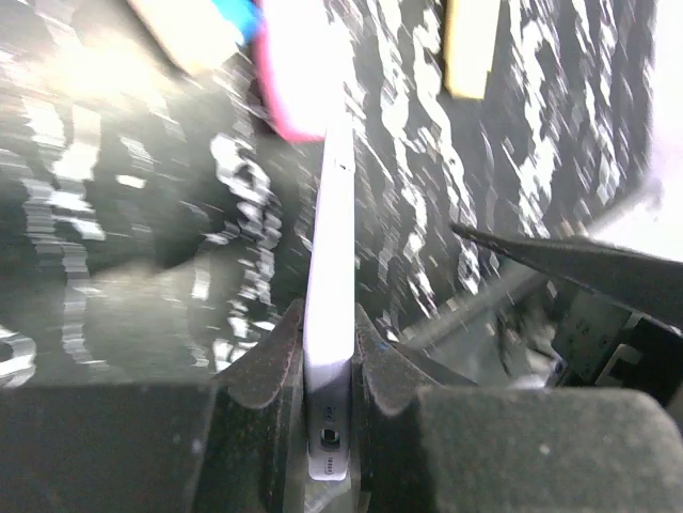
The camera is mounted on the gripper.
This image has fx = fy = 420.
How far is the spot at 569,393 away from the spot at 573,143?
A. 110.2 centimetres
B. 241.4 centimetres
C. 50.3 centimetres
C.
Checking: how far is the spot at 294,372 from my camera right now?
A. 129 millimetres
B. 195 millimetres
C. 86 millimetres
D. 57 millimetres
C.
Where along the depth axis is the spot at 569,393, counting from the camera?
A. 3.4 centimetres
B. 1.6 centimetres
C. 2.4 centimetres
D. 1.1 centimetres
A.
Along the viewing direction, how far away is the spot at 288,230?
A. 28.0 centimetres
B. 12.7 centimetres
A.
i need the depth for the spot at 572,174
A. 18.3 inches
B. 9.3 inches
A.
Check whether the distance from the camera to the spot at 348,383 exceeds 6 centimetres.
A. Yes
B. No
A.
